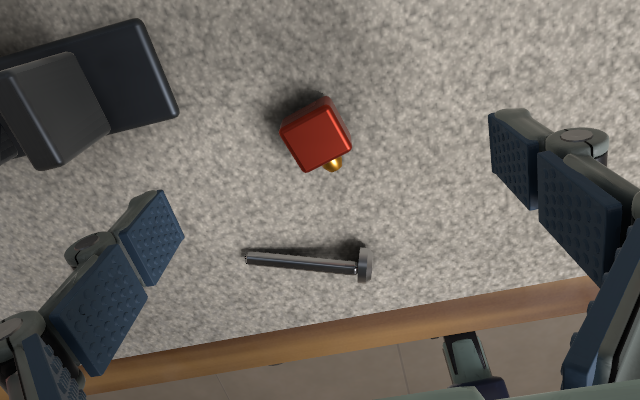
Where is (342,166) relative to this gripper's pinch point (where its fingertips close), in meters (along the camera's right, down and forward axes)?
(0.011, -0.013, 0.077)

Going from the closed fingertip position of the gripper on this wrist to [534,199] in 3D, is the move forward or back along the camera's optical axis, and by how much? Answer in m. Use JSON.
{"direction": "back", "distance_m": 0.032}

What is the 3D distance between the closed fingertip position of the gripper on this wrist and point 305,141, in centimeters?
5.3

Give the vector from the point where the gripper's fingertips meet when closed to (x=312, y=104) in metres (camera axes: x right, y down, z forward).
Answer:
(-0.006, -0.043, 0.053)

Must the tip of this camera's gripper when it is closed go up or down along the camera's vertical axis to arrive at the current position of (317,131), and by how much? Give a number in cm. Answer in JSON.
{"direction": "up", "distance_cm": 2.8}

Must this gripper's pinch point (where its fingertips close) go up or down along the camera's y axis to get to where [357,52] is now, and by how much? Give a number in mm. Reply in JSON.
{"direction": "up", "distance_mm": 68}

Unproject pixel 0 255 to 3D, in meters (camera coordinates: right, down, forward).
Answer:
(-0.209, 0.036, 0.280)

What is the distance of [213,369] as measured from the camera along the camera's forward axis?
1.105ft

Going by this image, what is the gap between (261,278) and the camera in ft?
0.937

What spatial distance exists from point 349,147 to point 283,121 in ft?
0.123

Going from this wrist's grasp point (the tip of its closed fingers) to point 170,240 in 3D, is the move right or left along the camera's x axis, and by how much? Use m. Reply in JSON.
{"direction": "left", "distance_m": 0.062}

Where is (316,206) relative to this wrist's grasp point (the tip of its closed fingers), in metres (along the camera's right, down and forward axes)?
(-0.004, 0.010, 0.089)

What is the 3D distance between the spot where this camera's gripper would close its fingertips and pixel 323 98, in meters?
0.069

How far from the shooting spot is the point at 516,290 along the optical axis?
11.62 inches

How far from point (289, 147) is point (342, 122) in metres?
0.031

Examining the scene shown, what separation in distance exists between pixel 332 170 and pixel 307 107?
36mm

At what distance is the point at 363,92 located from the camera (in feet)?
0.744

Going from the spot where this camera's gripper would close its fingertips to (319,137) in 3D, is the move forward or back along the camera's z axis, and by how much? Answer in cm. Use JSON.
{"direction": "forward", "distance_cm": 4.6}

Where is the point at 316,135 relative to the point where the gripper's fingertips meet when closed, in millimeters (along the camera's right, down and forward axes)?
(-3, -26, 45)

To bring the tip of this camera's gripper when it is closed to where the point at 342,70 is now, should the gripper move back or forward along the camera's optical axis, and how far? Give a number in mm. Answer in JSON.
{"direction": "forward", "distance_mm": 52}
